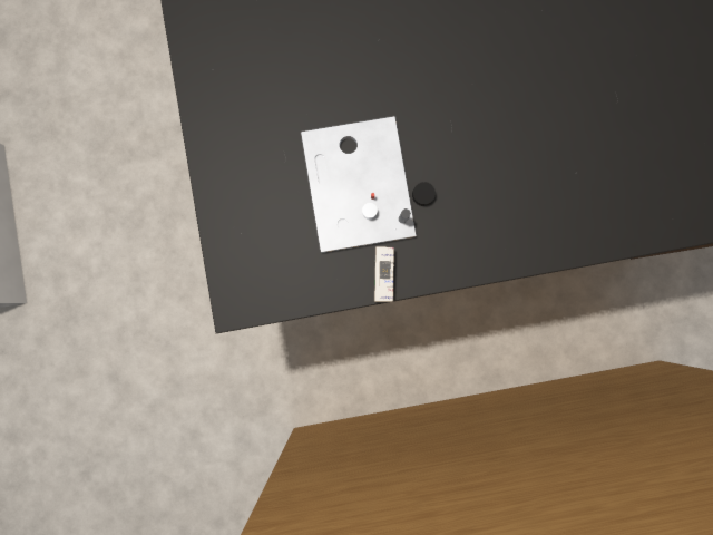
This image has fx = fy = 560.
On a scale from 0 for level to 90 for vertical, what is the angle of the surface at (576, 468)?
Approximately 90°.
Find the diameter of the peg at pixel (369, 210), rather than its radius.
Approximately 0.023 meters.
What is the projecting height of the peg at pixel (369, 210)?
Approximately 0.025 meters.
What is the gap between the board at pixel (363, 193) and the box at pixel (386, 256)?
Approximately 0.008 meters.
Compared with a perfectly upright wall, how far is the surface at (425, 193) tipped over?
Approximately 90°.
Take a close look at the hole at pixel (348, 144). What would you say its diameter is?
Approximately 0.030 meters.
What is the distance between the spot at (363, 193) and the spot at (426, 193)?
Approximately 0.100 meters.
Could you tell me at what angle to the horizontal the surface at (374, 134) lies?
Approximately 0°.
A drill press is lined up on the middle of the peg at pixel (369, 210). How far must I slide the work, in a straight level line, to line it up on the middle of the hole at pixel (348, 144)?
Approximately 0.116 meters.
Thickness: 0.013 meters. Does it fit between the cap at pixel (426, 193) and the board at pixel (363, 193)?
No.
